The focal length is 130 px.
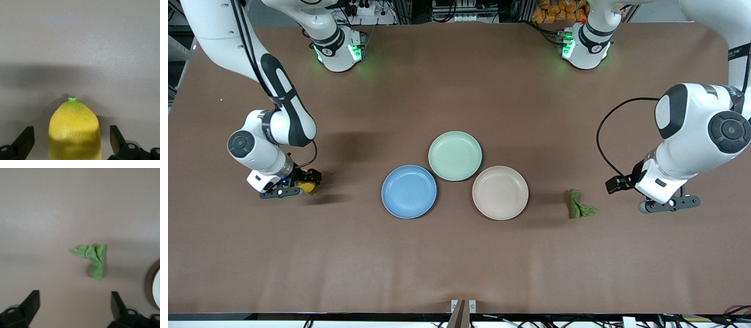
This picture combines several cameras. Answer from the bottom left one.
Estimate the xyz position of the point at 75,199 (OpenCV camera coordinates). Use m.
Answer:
(-0.012, -0.140, 0.375)

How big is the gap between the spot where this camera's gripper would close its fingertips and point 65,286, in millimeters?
252

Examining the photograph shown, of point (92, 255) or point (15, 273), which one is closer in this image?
point (92, 255)

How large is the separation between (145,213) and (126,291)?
0.797 feet

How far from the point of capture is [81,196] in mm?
373

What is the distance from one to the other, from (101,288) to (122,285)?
66 mm

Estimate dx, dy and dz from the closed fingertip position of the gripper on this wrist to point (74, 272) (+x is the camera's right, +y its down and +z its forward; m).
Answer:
(-0.010, 0.011, 0.236)

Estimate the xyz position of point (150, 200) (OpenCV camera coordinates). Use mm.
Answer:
(203, -136, 366)

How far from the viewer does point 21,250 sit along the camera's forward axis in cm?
39.8

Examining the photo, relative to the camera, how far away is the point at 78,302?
41.1 cm

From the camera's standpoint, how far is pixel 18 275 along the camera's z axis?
408 millimetres

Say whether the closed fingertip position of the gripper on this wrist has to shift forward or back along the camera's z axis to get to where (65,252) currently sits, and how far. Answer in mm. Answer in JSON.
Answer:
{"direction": "forward", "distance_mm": 230}

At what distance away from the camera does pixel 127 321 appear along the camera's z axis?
0.306 feet

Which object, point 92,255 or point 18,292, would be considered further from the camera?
point 18,292

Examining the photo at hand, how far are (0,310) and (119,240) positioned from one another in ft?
1.448

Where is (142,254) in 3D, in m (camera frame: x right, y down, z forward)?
(0.190, 0.019, 0.385)

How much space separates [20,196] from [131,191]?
0.320 metres

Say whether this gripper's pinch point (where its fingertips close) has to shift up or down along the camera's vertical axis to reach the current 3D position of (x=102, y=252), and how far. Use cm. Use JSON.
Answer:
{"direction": "up", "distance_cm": 5.1}

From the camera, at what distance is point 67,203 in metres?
0.377

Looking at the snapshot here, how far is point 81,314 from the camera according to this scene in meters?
0.416

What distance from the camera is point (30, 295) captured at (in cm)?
13.7

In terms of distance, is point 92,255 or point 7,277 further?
point 7,277

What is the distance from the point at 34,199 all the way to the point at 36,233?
99 mm

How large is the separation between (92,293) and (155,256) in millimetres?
225

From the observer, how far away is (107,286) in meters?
0.402
